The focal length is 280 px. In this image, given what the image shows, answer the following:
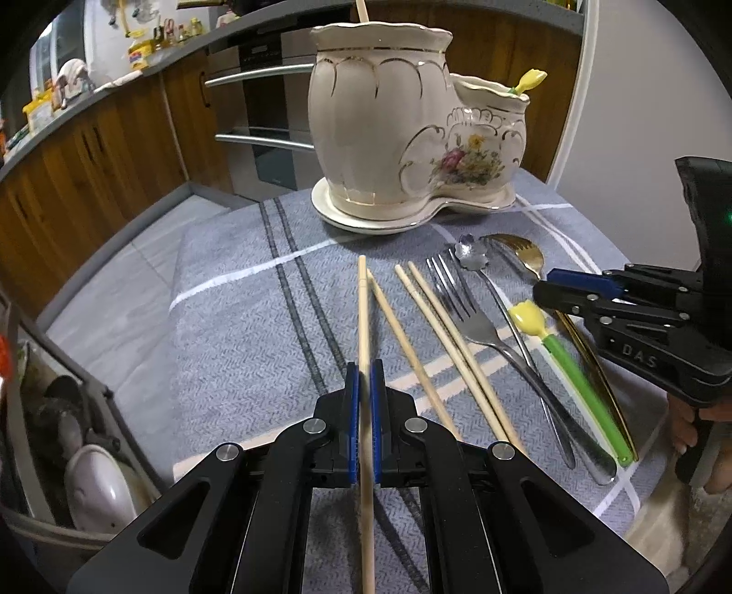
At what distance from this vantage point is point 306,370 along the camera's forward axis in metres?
0.143

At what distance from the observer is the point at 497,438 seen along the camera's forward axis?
0.119 meters

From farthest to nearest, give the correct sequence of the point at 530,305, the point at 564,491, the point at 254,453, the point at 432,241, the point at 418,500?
the point at 432,241 > the point at 530,305 > the point at 418,500 > the point at 254,453 > the point at 564,491

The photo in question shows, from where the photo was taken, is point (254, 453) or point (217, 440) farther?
point (217, 440)

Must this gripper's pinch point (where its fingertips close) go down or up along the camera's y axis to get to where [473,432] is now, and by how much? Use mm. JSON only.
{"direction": "down", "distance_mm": 30}

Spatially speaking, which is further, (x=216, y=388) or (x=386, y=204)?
(x=386, y=204)

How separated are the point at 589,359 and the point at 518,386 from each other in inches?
2.52

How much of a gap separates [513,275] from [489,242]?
0.122 feet

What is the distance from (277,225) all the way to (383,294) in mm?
110

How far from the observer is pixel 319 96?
0.128m

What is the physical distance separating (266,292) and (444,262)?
0.124 meters

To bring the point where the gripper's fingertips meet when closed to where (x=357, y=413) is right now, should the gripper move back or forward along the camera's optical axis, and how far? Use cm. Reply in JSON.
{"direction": "back", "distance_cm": 4.4}

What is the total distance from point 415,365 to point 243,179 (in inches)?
40.70

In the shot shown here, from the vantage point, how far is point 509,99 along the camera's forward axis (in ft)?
0.447

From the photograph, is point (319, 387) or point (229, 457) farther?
point (319, 387)

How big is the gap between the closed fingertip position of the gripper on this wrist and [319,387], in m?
0.026

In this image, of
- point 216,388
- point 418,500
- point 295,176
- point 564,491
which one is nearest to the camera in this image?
point 564,491

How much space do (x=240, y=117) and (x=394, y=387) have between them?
936 mm

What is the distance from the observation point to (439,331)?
0.515 ft

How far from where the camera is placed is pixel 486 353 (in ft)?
0.493

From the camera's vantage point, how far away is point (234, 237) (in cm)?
20.9

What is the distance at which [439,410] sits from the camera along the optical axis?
12.9 centimetres

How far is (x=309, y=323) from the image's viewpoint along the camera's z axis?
161mm

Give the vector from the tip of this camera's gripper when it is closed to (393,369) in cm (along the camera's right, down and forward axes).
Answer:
(1.4, 0.1, 1.4)

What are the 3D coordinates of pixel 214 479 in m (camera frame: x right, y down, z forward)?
(-0.038, 0.045, 0.053)

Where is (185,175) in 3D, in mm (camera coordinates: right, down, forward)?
(-944, -663, 1148)

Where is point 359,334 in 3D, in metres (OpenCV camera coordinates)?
(-0.003, 0.017, 0.147)
